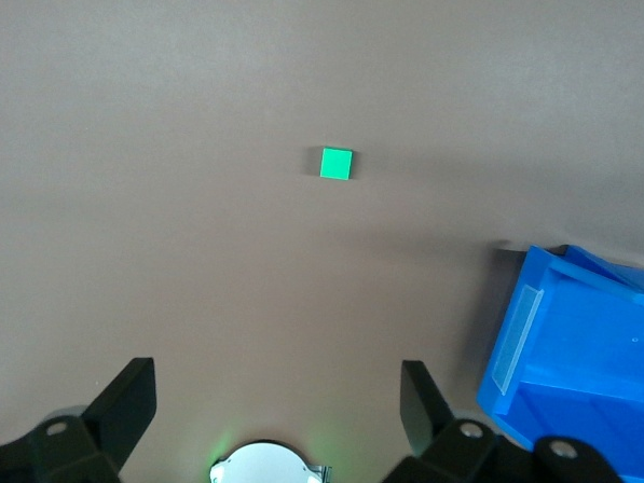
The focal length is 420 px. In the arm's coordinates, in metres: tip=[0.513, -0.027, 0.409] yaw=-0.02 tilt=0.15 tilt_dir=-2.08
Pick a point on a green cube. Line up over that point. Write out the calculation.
Green cube: at (334, 164)
Going straight down, the gripper lands at: (319, 207)
Offset right in the image ≈ 0.022 m
Offset up in the image ≈ 0.059 m
Image right, in the arm's axes = (cos(yaw), sin(yaw)) = (cos(-0.02), sin(-0.02)) = (1.000, -0.020)
Image up, in the arm's axes = (-sin(yaw), cos(yaw)) = (0.020, 1.000)
Move = offset right × image right + offset up × image up = 0.022 × (1.000, -0.020) + 0.059 × (0.020, 1.000) = (0.023, 0.059) m
New position = tip + move = (0.513, -0.027) + (0.023, 0.059) = (0.536, 0.032) m
Length of the move = √(0.023² + 0.059²) = 0.063 m
Lined up before the move (within 0.02 m)? 0.063 ≥ 0.02, so no
